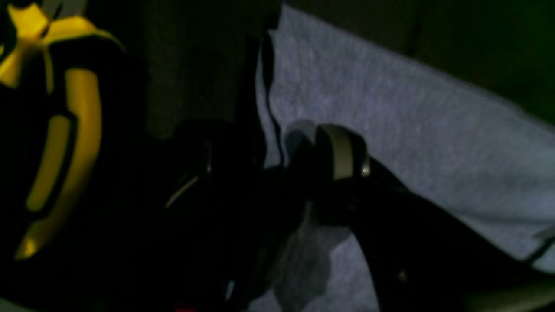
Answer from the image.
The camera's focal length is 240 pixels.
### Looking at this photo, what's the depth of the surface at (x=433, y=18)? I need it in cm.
Estimated at 13 centimetres.

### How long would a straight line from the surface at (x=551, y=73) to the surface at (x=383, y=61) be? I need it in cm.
Approximately 13 centimetres.

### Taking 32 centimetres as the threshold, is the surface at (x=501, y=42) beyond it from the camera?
nope

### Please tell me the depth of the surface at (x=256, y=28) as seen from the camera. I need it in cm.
Roughly 11 centimetres from the viewpoint.

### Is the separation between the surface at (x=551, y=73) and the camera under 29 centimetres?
yep

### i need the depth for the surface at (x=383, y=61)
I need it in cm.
Estimated at 12 centimetres.

